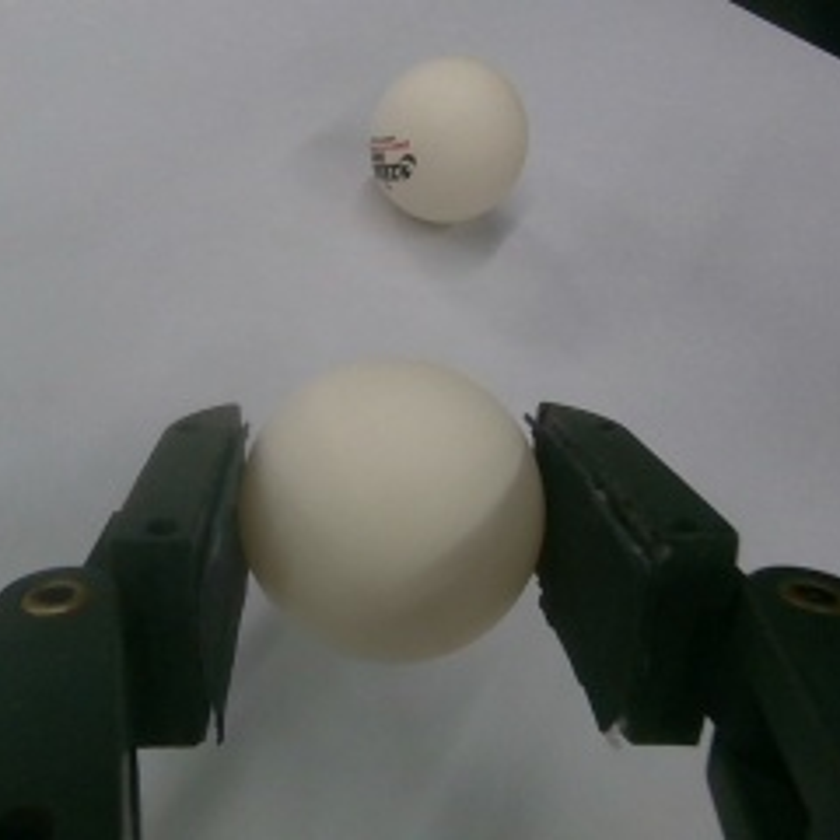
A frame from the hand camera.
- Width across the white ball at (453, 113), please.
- 3.7cm
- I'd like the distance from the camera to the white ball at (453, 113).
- 17.7cm
